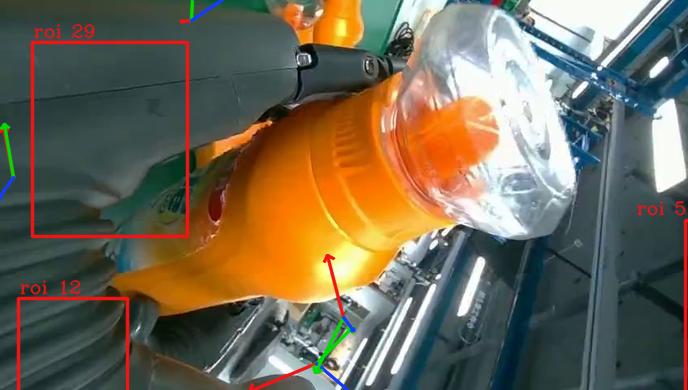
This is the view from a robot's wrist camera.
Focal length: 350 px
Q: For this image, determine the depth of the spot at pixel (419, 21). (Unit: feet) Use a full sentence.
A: By my estimate, the spot at pixel (419, 21) is 3.5 feet from the camera.
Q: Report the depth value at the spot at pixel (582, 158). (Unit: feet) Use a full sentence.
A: From the lens, the spot at pixel (582, 158) is about 8.7 feet away.
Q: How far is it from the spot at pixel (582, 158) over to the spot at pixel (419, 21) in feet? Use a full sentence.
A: In the real scene, the spot at pixel (582, 158) and the spot at pixel (419, 21) are separated by 7.3 feet, point to point.
